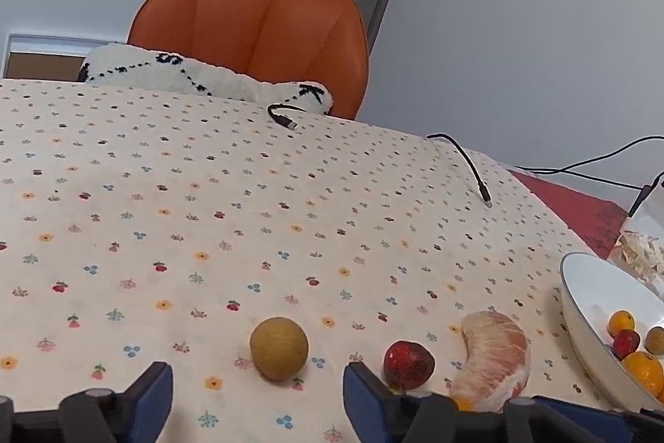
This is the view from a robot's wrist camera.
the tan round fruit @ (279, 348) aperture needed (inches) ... 1.0
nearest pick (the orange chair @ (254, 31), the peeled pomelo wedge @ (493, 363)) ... peeled pomelo wedge
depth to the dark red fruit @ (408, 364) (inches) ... 8.4
